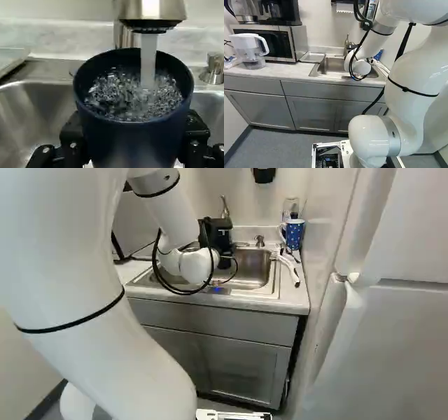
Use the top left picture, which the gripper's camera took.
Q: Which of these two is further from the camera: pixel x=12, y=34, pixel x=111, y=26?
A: pixel x=12, y=34
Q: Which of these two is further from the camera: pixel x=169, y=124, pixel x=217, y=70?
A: pixel x=217, y=70
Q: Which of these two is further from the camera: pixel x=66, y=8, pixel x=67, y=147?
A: pixel x=66, y=8
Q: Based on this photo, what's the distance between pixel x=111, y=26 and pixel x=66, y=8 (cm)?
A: 12
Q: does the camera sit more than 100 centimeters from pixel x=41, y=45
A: no
